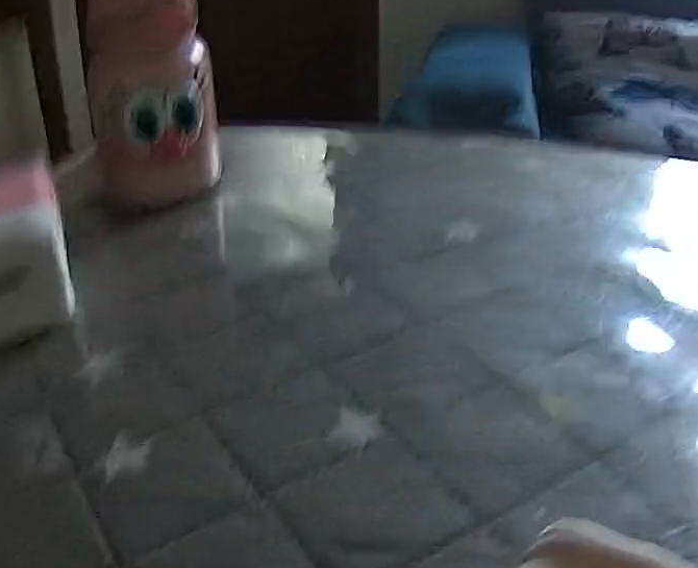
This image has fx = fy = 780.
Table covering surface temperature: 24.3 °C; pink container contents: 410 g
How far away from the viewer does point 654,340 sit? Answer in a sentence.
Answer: Its depth is about 33.5 centimetres.
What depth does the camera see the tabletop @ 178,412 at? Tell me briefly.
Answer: Estimated at 30.1 centimetres.
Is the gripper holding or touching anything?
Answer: No gripper can be clearly made out, and nothing is seen being held.
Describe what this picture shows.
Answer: A dim, blurry view across a shiny grey table covering with a star and line pattern, with a pink container with a cartoon face near the far edge, a white and pink object at the left, and blue and patterned furnishings behind.
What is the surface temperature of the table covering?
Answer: The table covering's surface temperature is 24.3 °C.
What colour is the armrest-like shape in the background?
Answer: It is blue.
